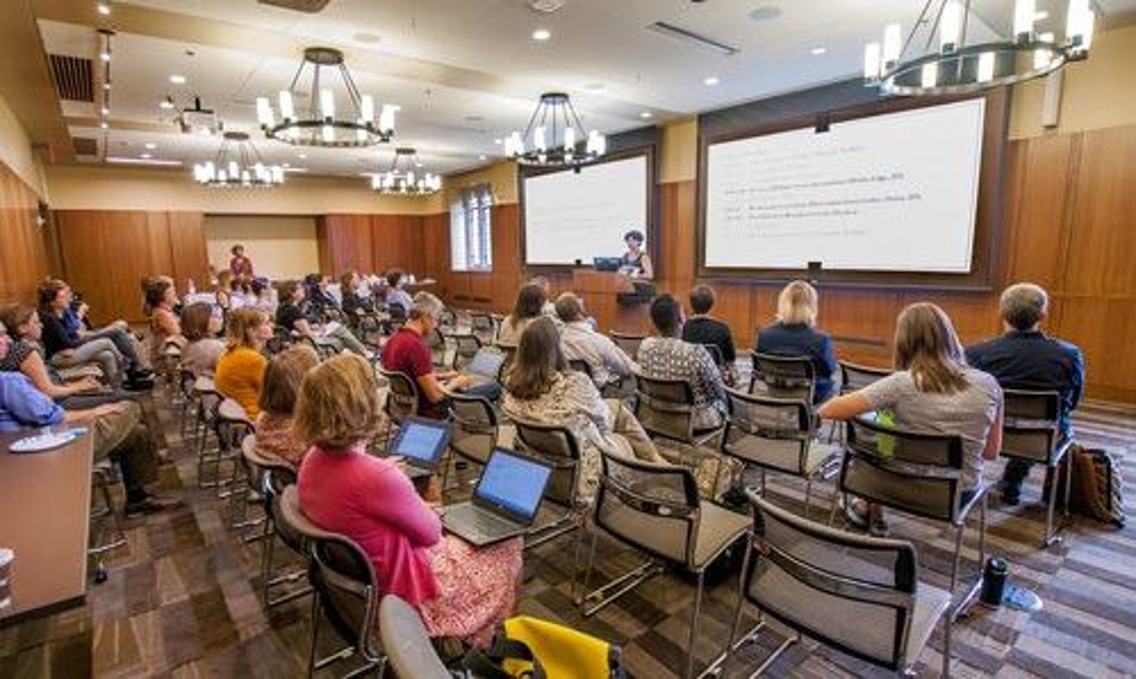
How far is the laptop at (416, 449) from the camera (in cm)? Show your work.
Edges: (395, 434), (447, 450)
Physical size ≈ 22.5 cm
Apparent size = √((447 − 395)² + (450 − 434)²) = 54 px
Focal length ≈ 560 px
Depth = focal length × physical size / apparent size = 560 × 22.5 / 54 = 233.3 cm
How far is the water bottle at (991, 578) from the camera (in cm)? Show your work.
Edges: (998, 556), (991, 605)
Physical size ≈ 21.3 cm
Apparent size = √((998 − 991)² + (605 − 556)²) = 49 px
Depth = focal length × physical size / apparent size = 560 × 21.3 / 49 = 243.4 cm
